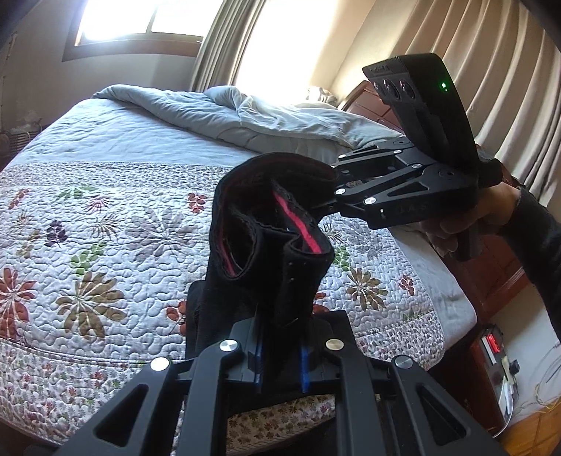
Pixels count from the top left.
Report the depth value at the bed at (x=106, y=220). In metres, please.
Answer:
0.411 meters.
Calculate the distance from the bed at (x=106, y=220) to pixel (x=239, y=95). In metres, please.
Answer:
It comes to 0.978 meters.
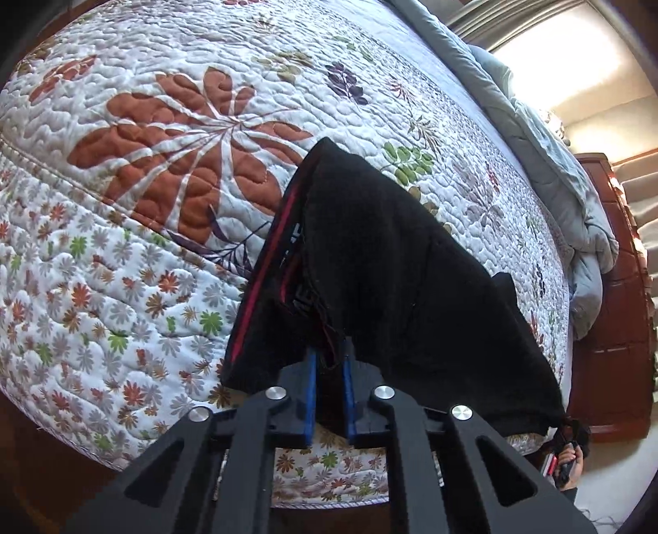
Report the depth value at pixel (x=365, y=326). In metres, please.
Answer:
0.151 meters.
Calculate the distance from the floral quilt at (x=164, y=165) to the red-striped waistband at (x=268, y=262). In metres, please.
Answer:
It comes to 0.097 meters.
